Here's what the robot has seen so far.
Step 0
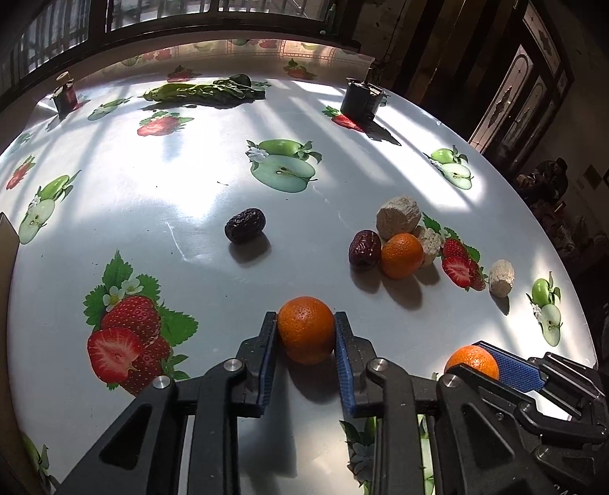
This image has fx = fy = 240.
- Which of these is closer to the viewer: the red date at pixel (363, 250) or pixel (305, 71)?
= red date at pixel (363, 250)
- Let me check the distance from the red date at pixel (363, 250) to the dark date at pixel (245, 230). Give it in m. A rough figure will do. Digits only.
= 0.07
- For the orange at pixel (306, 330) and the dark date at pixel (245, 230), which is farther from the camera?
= dark date
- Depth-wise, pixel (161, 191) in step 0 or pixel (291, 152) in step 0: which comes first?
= pixel (161, 191) in step 0
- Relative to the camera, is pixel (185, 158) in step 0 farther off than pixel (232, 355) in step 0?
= Yes
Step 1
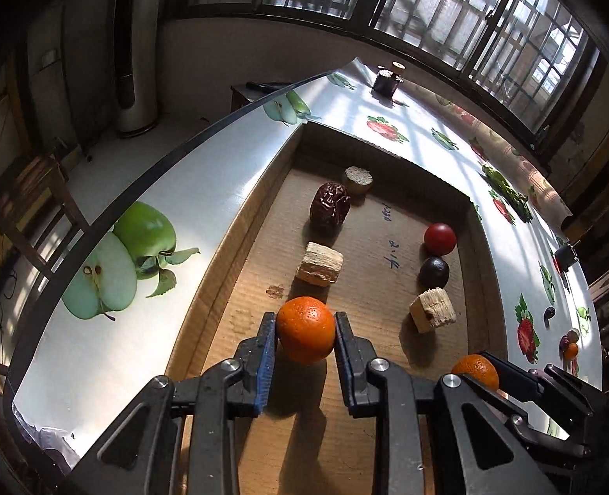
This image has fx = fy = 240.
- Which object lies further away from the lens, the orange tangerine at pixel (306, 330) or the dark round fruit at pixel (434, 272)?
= dark round fruit
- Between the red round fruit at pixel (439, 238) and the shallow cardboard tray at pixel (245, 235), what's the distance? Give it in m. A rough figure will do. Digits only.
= 0.15
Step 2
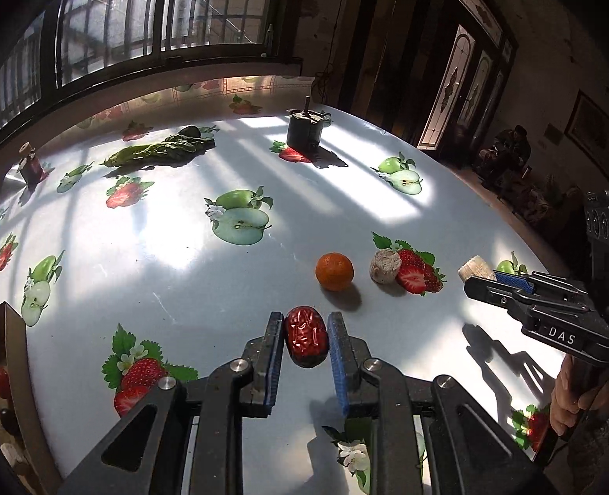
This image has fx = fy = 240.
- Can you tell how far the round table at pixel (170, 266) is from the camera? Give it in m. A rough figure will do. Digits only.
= 0.19
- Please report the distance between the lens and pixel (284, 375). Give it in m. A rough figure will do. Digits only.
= 0.15
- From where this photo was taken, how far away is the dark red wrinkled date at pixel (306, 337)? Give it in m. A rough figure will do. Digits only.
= 0.10
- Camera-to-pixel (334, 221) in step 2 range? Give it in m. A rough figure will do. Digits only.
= 0.26
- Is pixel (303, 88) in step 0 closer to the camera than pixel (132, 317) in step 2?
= No
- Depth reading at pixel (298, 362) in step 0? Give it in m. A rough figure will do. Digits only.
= 0.11
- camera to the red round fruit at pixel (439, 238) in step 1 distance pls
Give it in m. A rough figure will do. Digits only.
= 0.18
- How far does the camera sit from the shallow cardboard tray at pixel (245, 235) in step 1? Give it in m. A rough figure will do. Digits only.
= 0.14
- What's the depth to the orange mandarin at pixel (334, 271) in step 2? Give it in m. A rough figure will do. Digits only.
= 0.18
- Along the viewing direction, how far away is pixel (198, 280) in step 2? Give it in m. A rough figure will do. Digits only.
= 0.18
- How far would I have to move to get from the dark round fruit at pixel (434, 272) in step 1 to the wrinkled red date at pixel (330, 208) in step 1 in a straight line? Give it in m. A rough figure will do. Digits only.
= 0.09
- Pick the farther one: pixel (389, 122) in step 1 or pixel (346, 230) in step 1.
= pixel (389, 122) in step 1
